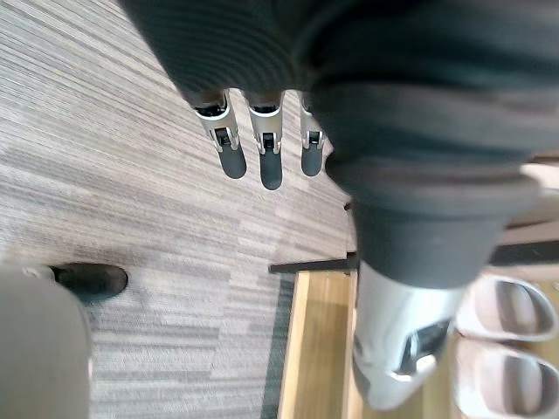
1. Report the depth value at pixel (x=403, y=48). In millimetres, please.
Around 43mm.
2. Judge whether pixel (x=365, y=394) lies more than 140mm away from the camera. (yes/no)
No.
3. what depth is pixel (x=43, y=220) at
In millimetres, please.
Around 441mm.
